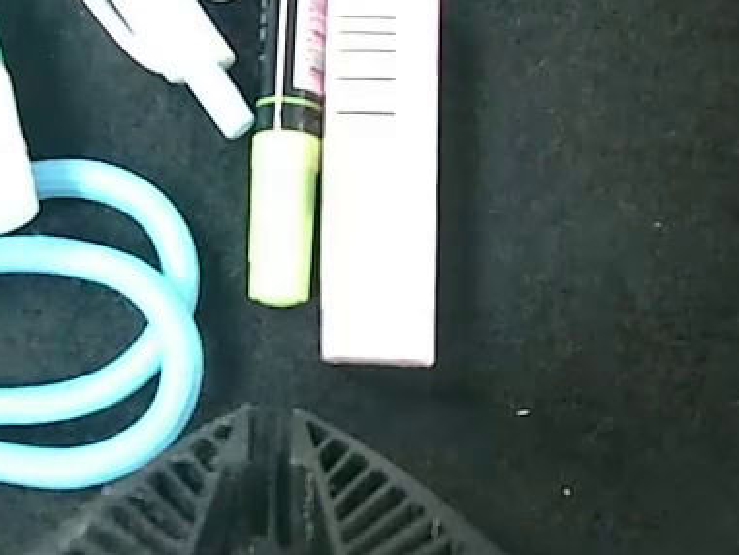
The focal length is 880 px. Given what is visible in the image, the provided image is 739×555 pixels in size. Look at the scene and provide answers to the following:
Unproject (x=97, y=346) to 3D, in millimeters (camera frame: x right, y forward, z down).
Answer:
(-43, 136, 11)

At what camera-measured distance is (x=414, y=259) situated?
0.13 metres

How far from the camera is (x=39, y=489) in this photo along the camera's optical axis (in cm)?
13.3

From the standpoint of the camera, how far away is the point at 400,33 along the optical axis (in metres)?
0.13

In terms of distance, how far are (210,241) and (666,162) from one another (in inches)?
2.88

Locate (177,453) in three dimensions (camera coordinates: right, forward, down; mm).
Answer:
(-25, 113, 23)

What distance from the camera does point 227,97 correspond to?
135 millimetres

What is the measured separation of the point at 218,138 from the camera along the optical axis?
141 mm

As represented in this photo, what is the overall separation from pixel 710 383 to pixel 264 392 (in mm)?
70

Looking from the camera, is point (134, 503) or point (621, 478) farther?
point (621, 478)

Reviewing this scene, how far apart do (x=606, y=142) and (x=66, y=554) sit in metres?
0.10

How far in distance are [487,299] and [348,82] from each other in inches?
1.57

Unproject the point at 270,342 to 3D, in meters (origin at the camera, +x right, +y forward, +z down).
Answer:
(-0.016, 0.138, 0.010)

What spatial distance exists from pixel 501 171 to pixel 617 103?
21mm

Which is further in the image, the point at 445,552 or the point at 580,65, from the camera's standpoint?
the point at 580,65

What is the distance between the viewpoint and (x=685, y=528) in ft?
0.45

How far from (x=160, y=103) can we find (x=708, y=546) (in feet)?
0.36

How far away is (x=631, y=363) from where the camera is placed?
0.14 metres

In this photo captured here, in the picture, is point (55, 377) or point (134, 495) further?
point (55, 377)

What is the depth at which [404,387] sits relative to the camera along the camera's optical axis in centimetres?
13.8

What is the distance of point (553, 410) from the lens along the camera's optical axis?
0.453 ft
